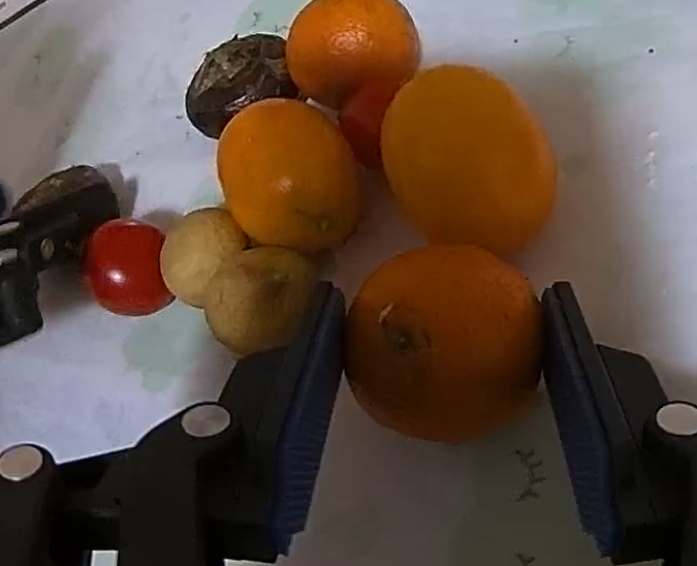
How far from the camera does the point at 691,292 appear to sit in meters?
0.122

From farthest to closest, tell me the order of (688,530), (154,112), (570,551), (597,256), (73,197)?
(154,112) > (73,197) > (597,256) > (570,551) > (688,530)

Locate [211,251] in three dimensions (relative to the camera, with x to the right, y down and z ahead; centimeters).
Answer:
(-3.5, -0.7, 16.0)

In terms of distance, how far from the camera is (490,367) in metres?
0.108

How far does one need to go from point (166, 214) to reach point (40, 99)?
0.151m

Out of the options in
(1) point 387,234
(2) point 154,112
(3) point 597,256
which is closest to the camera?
(3) point 597,256

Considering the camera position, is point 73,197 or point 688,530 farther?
point 73,197

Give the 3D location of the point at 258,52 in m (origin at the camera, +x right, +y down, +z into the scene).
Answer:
(-0.031, -0.073, 0.195)

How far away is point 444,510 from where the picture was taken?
0.124m

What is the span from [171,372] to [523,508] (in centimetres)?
9.8

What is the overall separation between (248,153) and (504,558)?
0.109 metres

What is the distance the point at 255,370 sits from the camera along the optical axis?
99 mm

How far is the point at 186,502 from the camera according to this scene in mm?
71

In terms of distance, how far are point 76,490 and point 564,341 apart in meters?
0.078

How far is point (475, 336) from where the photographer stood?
108mm

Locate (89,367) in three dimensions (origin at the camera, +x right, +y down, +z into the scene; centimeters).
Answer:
(-7.9, 2.9, 18.4)

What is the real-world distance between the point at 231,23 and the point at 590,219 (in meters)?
0.184

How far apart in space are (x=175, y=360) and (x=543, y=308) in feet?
0.338

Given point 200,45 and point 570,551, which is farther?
point 200,45

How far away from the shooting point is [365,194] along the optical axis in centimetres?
16.8

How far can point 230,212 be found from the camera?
0.165 metres

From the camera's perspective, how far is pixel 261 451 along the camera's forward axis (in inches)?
3.26

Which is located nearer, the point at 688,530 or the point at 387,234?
the point at 688,530
